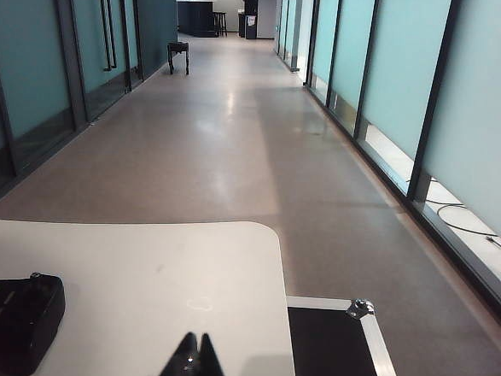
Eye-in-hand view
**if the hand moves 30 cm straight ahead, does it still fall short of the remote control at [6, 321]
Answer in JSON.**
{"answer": false}

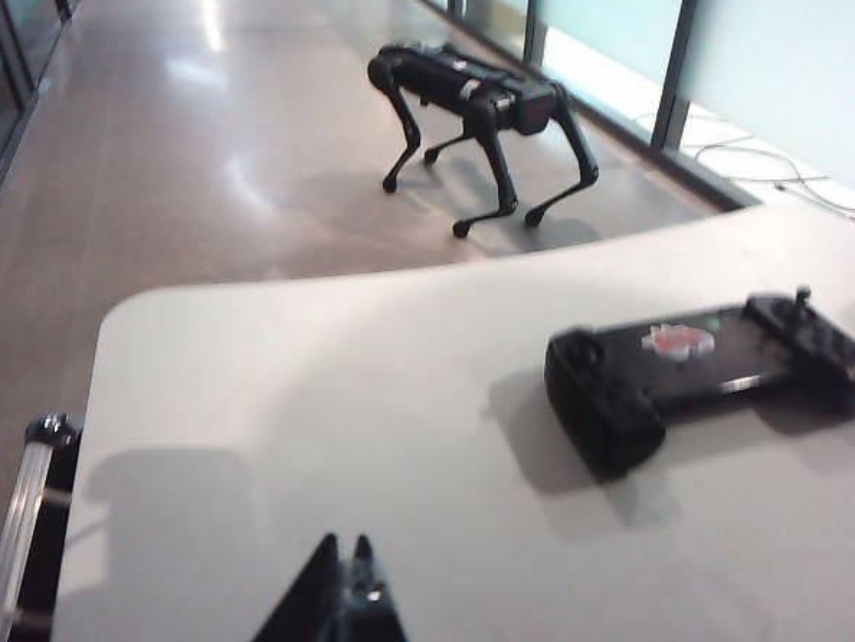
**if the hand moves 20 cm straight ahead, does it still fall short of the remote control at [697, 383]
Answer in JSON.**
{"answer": true}

